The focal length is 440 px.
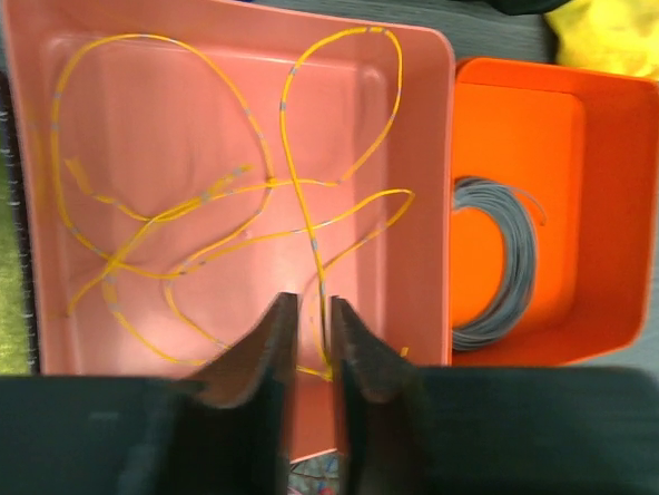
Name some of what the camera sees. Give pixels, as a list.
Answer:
- yellow cable (284,116)

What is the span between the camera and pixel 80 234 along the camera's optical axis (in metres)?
0.202

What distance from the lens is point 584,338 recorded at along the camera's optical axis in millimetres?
326

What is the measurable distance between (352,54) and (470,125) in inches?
4.15

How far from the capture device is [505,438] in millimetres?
31

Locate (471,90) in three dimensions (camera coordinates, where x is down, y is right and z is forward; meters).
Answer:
(-0.103, 0.094, 0.290)

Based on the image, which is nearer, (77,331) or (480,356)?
(77,331)

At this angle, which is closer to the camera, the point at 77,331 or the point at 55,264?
the point at 55,264

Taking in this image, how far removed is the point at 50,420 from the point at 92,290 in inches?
7.85

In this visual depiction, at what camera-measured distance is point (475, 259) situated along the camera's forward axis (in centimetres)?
31.2

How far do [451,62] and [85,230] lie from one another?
0.192 m

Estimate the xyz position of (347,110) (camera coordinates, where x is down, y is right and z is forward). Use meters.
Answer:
(-0.079, 0.011, 0.255)

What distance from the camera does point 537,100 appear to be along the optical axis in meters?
0.317

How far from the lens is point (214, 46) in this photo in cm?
21.4

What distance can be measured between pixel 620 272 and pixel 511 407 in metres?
0.357

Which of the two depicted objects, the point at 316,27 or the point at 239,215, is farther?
the point at 239,215

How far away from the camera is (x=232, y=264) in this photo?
23.7 cm

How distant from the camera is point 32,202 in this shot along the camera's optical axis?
145 mm
